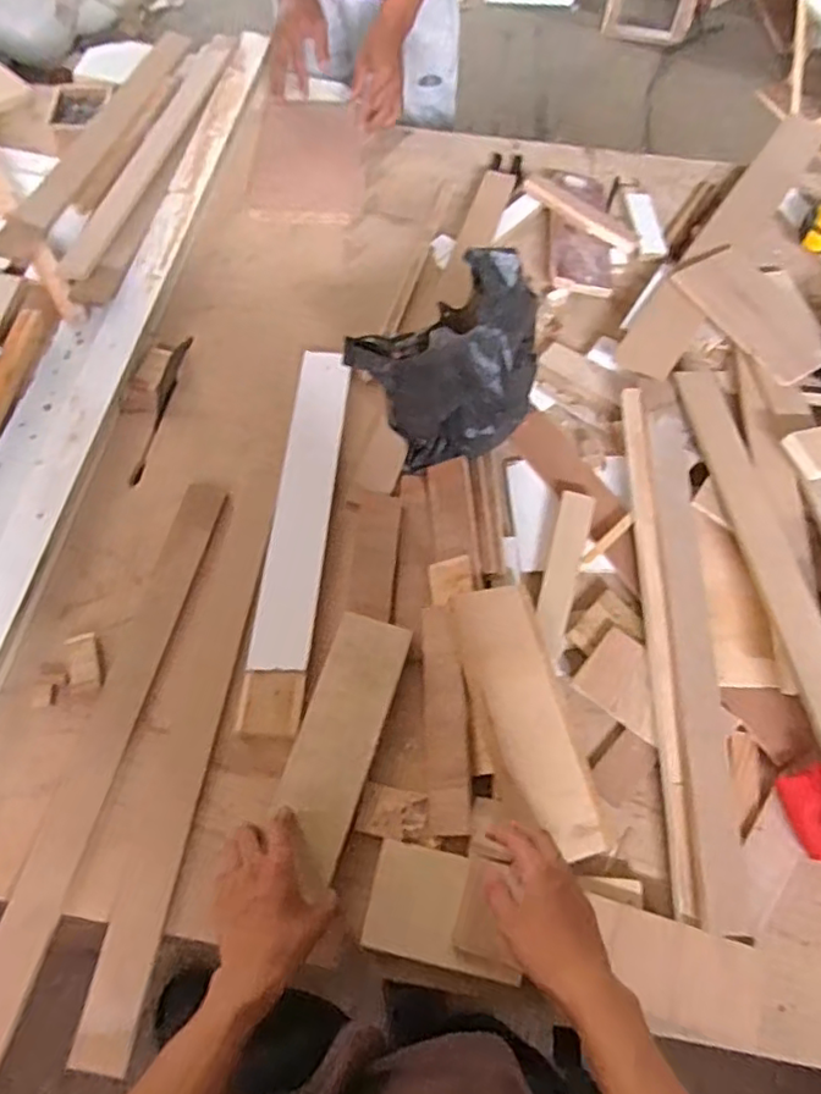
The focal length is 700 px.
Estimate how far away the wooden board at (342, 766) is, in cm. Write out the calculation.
Edges: (391, 624), (309, 872)
Real size ≈ 26.5 cm
Size in the image = sqrt((391 - 309)^2 + (872 - 624)^2) = 261 px
Distance from the camera = focal length * real size / size in the image = 700 * 26.5 / 261 = 71.1 cm
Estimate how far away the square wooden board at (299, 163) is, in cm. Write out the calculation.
Edges: (304, 101), (304, 222)
Real size ≈ 19.3 cm
Size in the image = 222 - 101 = 121 px
Distance from the camera = focal length * real size / size in the image = 700 * 19.3 / 121 = 111.7 cm
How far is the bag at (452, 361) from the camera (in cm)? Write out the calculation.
Edges: (344, 364), (523, 266)
Real size ≈ 23.2 cm
Size in the image = sqrt((523 - 344)^2 + (364 - 266)^2) = 204 px
Distance from the camera = focal length * real size / size in the image = 700 * 23.2 / 204 = 79.6 cm
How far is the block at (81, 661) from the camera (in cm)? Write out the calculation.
Edges: (79, 634), (84, 690)
Real size ≈ 6.1 cm
Size in the image = sqrt((84 - 79)^2 + (690 - 634)^2) = 56 px
Distance from the camera = focal length * real size / size in the image = 700 * 6.1 / 56 = 76.2 cm
